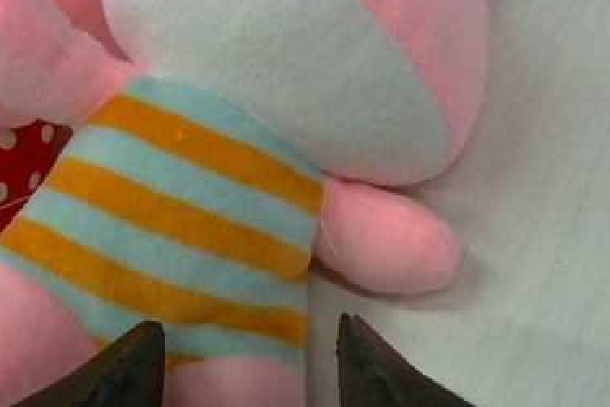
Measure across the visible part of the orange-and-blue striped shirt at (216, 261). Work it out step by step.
Physical span ≈ 7.2 cm
Edges: (64, 150), (306, 327)
Apparent span = √((306 − 64)² + (327 − 150)²) = 300 px
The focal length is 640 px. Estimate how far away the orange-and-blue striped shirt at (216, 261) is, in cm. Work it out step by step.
Distance from the camera = focal length × physical span ÷ apparent span = 640 × 7.2 ÷ 300 = 15.4 cm
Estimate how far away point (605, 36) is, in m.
0.186
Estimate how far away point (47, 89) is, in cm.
15.4
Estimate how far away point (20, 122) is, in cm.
19.9
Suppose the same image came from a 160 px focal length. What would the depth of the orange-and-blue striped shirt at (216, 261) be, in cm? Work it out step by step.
Distance from the camera = focal length × physical span ÷ apparent span = 160 × 7.2 ÷ 300 = 3.8 cm
